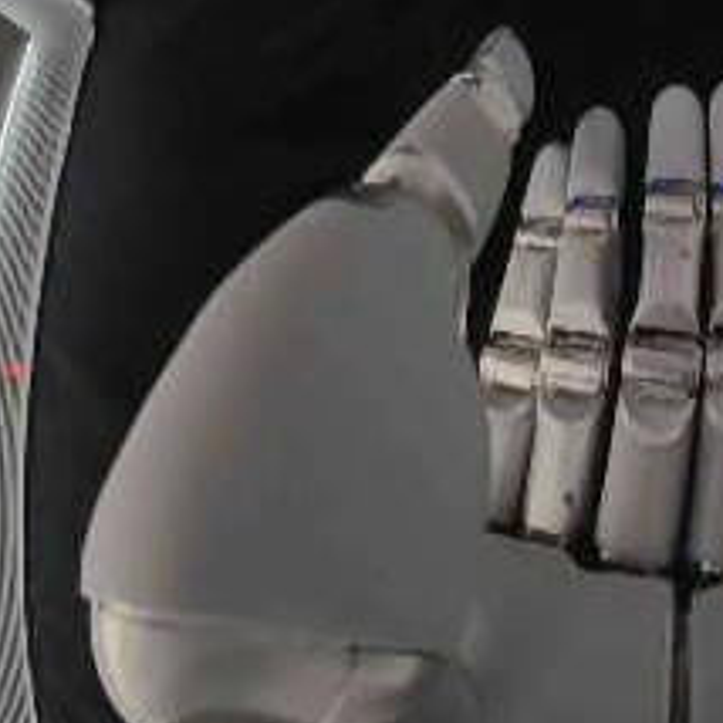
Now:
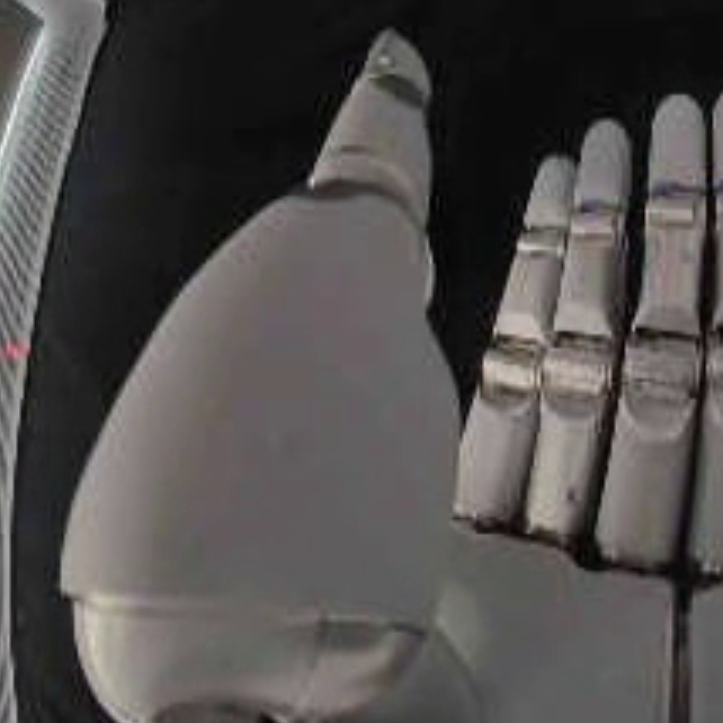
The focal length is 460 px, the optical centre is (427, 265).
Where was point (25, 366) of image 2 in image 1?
[28, 381]
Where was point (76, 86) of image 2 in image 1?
[66, 97]
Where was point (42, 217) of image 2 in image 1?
[38, 231]
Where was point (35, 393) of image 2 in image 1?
[40, 408]
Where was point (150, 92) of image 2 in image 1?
[140, 96]
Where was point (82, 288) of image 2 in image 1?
[81, 299]
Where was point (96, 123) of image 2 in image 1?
[88, 131]
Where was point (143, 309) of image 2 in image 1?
[141, 315]
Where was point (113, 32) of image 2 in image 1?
[101, 38]
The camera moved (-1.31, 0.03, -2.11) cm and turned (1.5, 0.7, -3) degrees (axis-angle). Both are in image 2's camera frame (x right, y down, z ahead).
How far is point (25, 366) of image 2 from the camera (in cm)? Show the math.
Match in image 1: (28, 381)
Lens distortion: too large to triangulate
Estimated depth ~ 104.5 cm
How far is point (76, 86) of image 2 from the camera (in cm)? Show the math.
Match in image 1: (66, 97)
Lens distortion: too large to triangulate
Estimated depth ~ 127.6 cm
